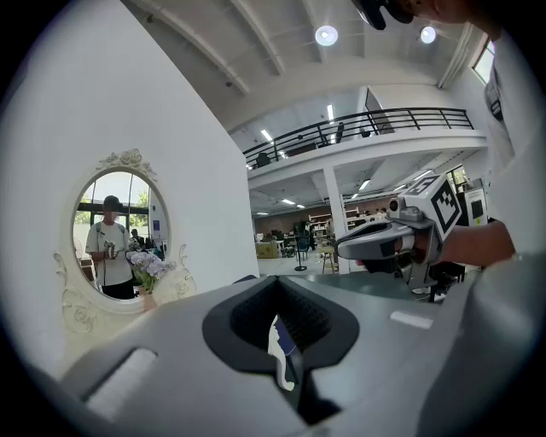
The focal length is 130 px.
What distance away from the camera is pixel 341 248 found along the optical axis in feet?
0.56

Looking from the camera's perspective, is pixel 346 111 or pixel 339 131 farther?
pixel 346 111

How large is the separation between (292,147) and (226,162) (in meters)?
2.92

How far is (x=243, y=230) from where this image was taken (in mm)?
1162

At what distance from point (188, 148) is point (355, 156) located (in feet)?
10.20

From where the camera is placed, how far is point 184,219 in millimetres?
647

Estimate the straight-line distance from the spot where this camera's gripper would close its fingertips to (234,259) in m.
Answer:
0.98

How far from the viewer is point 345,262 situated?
8.325 ft

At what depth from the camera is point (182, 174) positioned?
66.1 cm

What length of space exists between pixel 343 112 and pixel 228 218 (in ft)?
18.72

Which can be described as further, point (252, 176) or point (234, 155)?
point (252, 176)

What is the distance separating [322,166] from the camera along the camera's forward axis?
9.067 ft

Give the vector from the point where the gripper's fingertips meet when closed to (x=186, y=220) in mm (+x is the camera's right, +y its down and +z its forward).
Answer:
(-503, -27, 548)

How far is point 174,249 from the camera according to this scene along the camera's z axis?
1.811ft

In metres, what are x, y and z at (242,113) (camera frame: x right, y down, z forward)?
(-1.058, -3.664, 3.779)

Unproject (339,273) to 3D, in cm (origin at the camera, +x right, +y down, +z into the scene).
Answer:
(152.5, 130.2, 257.0)

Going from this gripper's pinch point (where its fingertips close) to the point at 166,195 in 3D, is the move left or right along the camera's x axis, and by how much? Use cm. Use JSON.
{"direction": "left", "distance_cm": 56.1}

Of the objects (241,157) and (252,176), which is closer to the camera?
(241,157)

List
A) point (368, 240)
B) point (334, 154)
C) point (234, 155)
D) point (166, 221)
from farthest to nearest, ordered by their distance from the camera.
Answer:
1. point (334, 154)
2. point (234, 155)
3. point (166, 221)
4. point (368, 240)

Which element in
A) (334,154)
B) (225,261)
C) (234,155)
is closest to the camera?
(225,261)

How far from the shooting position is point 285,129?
4.63 meters

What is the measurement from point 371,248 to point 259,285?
0.15 m

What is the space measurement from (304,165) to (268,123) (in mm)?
2854

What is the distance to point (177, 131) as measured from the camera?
0.62 meters

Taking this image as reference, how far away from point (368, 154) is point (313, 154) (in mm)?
1267

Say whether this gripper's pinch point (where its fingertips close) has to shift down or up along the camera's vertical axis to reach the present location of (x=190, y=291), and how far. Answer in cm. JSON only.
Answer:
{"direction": "down", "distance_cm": 36.1}

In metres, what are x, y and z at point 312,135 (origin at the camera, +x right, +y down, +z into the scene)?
(1.113, -2.248, 3.136)
